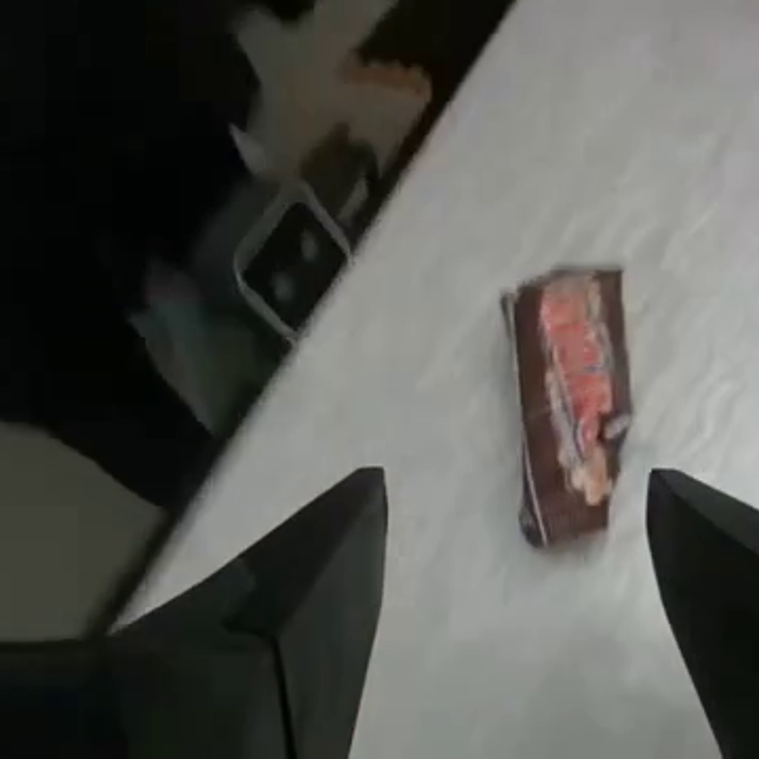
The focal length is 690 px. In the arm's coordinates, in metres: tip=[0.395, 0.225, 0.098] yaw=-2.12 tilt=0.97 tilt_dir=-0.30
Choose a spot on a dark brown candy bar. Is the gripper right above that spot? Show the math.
Dark brown candy bar: at (563, 308)
Spot straight below the gripper: (605, 624)
Offset right in the image ≈ 0.002 m
Offset up in the image ≈ 0.085 m
Image right, in the arm's axes = (cos(yaw), sin(yaw)) = (cos(-2.12), sin(-2.12)) = (-0.522, -0.853)
Image up, in the arm's axes = (-sin(yaw), cos(yaw)) = (0.853, -0.522)
Move = offset right * image right + offset up * image up = 0.002 * (-0.522, -0.853) + 0.085 * (0.853, -0.522) = (0.071, -0.046) m
Goal = tip + move = (0.395, 0.225) + (0.071, -0.046) = (0.466, 0.179) m
Length of the move = sqrt(0.071^2 + (-0.046)^2) = 0.085 m
Lined up (within 0.02 m)? 0.085 >= 0.02, so no
